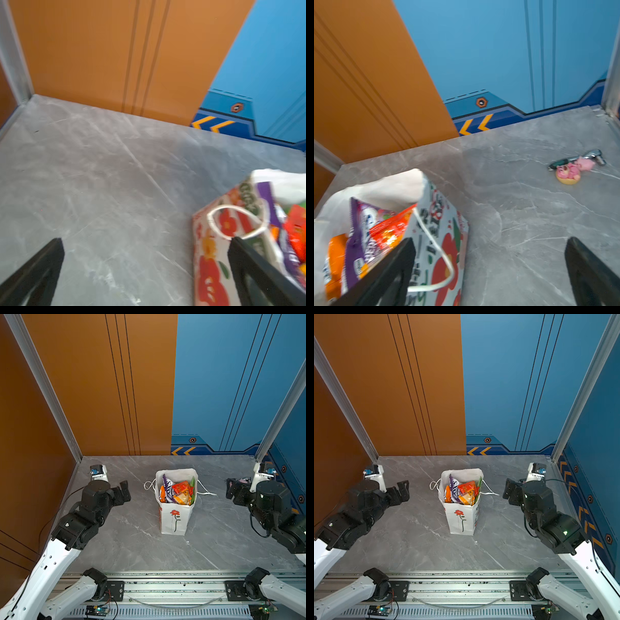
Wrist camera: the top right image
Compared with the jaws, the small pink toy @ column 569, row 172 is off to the right.
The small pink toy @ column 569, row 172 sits 457 millimetres from the camera.
